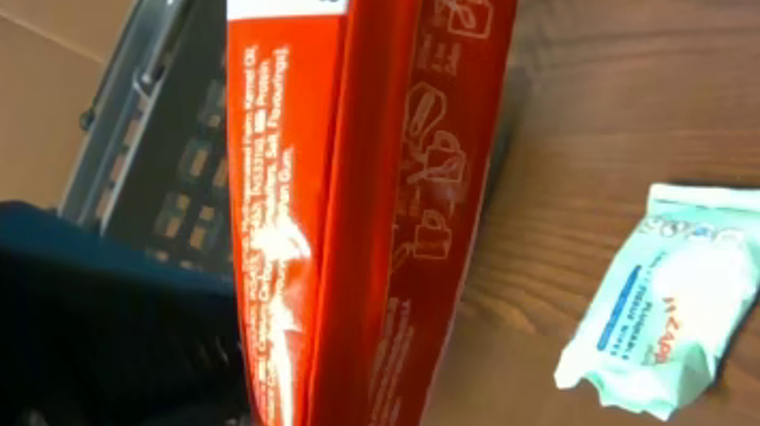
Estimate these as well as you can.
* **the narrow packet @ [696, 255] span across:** 2.6 inches
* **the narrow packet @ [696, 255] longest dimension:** 4.9 inches
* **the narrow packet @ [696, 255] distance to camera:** 13.5 inches
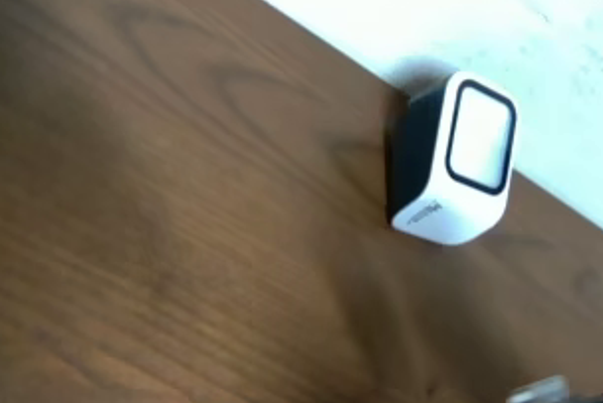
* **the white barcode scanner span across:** 4.0 inches
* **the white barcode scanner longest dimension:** 5.6 inches
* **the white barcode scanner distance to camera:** 20.1 inches
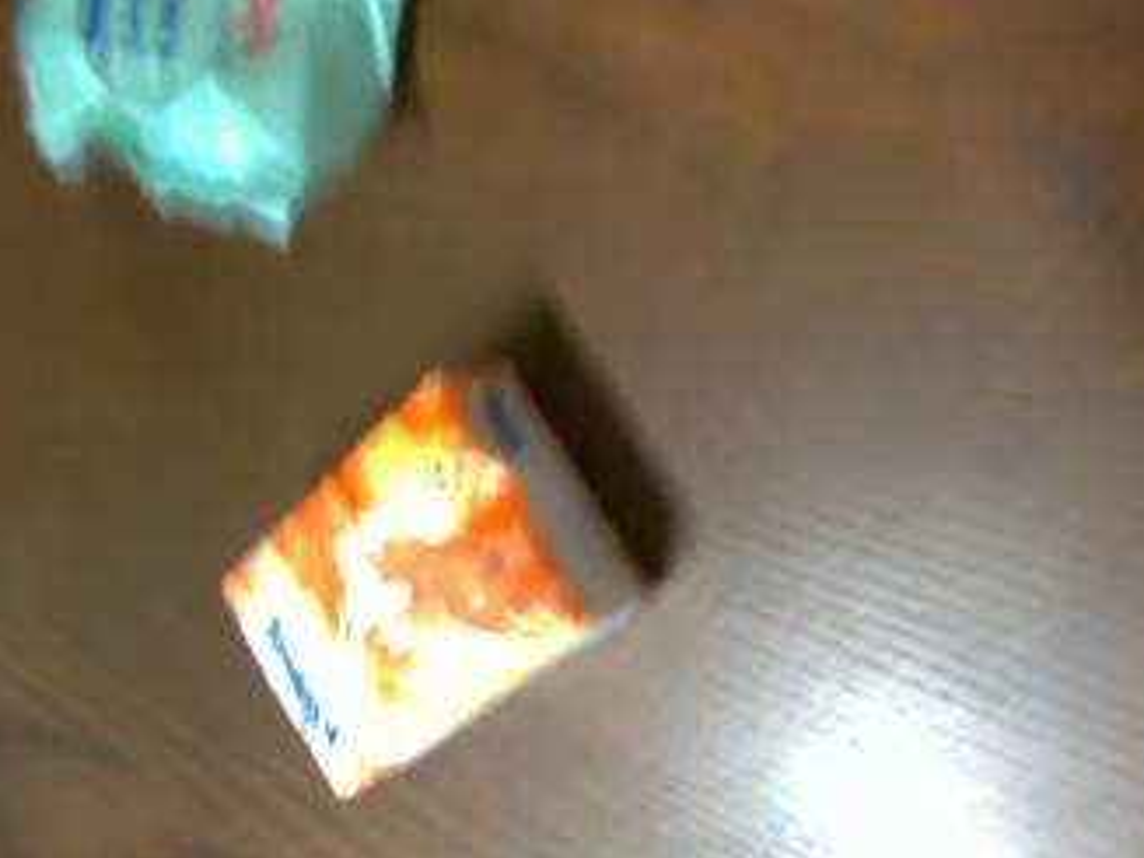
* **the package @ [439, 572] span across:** 2.0 inches
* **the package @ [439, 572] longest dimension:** 2.9 inches
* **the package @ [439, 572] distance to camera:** 7.8 inches
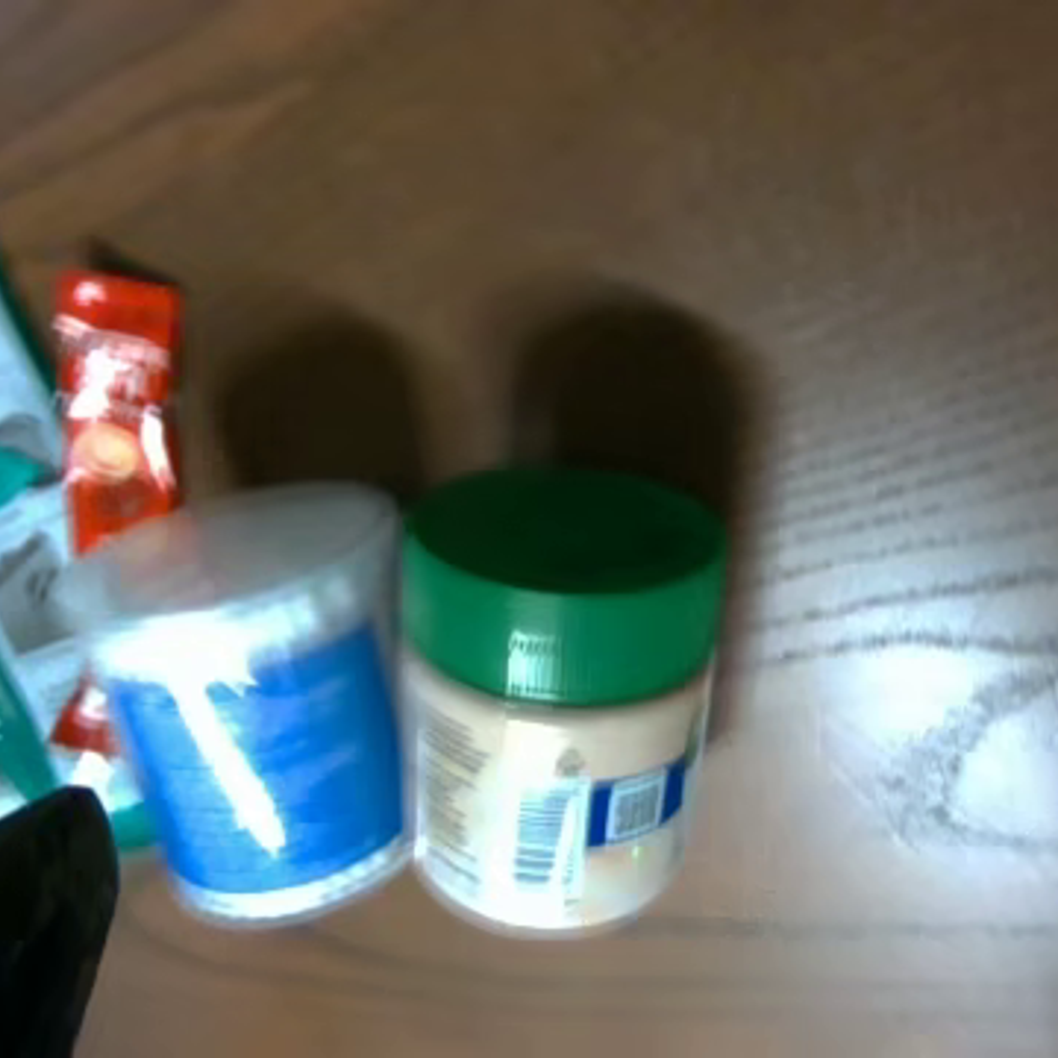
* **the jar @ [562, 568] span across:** 2.3 inches
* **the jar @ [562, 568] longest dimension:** 3.8 inches
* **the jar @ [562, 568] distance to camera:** 7.0 inches
